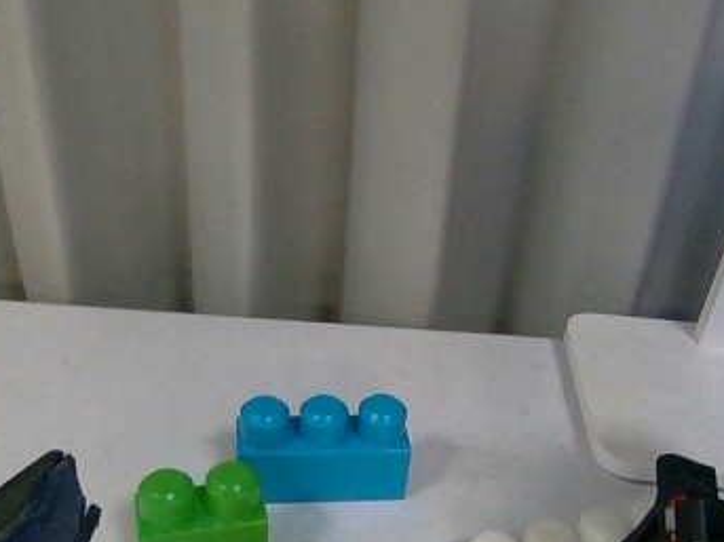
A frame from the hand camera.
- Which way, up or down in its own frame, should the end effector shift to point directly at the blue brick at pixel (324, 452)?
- down
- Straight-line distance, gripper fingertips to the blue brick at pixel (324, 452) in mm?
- 371 millimetres
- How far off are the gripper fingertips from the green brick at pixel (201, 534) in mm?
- 333 millimetres
